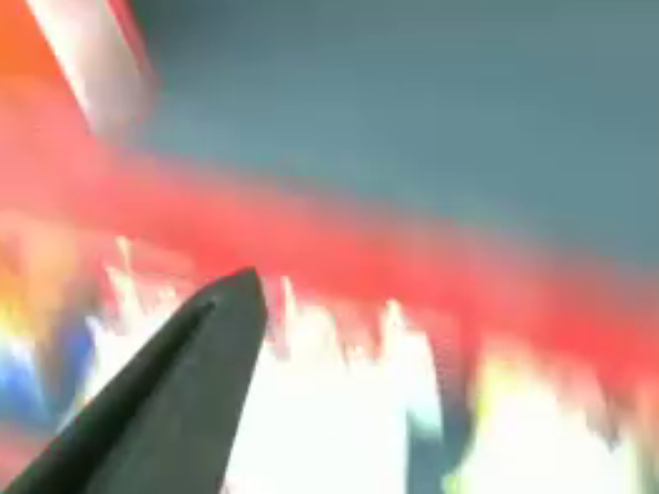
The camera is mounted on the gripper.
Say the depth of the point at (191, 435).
Around 10.2 centimeters.
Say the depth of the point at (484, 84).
Around 29.4 centimeters.
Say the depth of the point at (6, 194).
Around 29.4 centimeters.
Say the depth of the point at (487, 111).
Around 28.6 centimeters.
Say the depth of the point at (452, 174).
Around 27.1 centimeters.
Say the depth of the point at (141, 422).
Around 9.3 centimeters.
